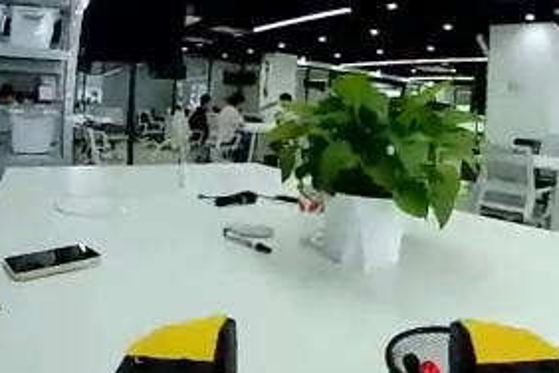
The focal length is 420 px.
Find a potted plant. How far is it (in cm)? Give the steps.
Location: (383, 157)
Opposite edges: (337, 76), (414, 215)
Size in pixels = √((414 − 337)² + (215 − 76)²) = 159 px
True size ≈ 25.4 cm
Depth = focal length × true size / size in pixels = 420 × 25.4 / 159 = 67.1 cm
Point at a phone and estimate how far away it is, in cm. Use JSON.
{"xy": [40, 264], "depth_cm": 49.9}
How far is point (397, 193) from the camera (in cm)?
65.6
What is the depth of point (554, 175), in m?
3.106
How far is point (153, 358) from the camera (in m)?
0.080
